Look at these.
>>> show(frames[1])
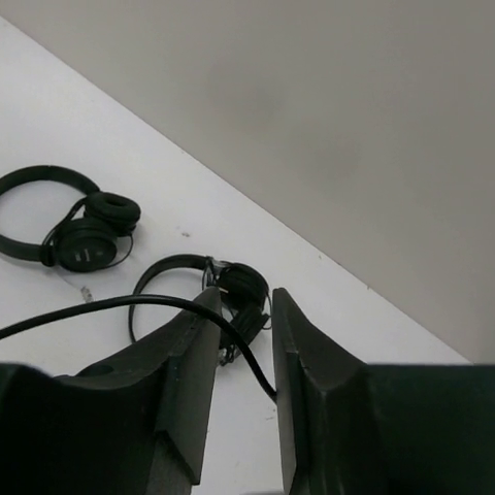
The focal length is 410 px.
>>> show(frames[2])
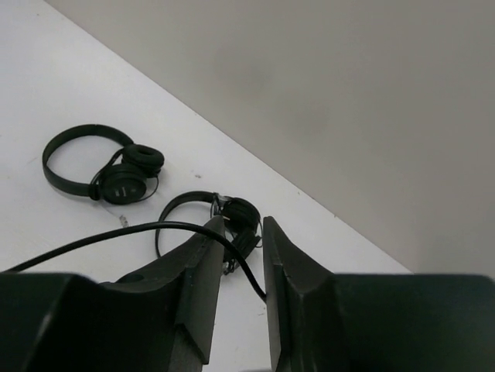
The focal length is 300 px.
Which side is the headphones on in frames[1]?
left
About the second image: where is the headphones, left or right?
left
